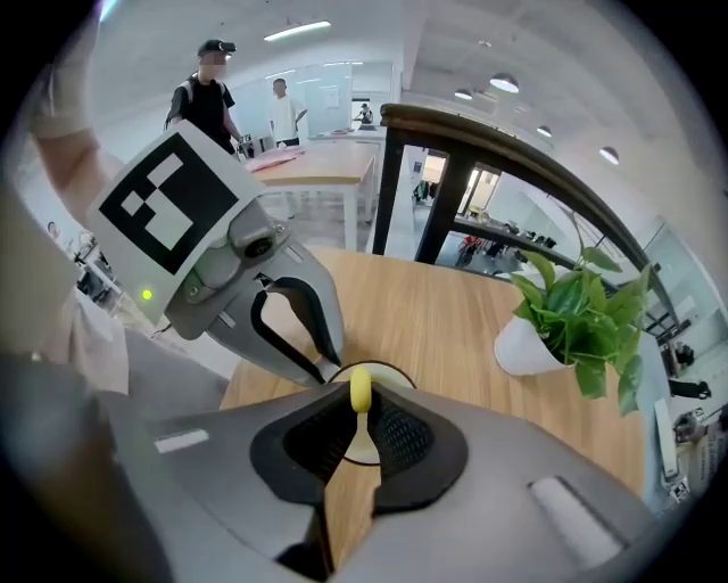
For pixel (237,219) and pixel (249,355), which is farther from the camera?
Answer:
pixel (249,355)
For the yellow brush at (361,393) and pixel (281,245), which is farther from the camera?
Answer:
pixel (281,245)
For pixel (264,392) and pixel (214,252), which is farther from the camera?
Answer:
pixel (264,392)
For pixel (497,319) and pixel (281,268), which is farther from the camera?
Answer:
pixel (497,319)
Estimate, in the real 3D scene, the distance from the yellow brush at (361,393) to pixel (264,392). I need it in metres. Round it.
Answer:
0.18 metres
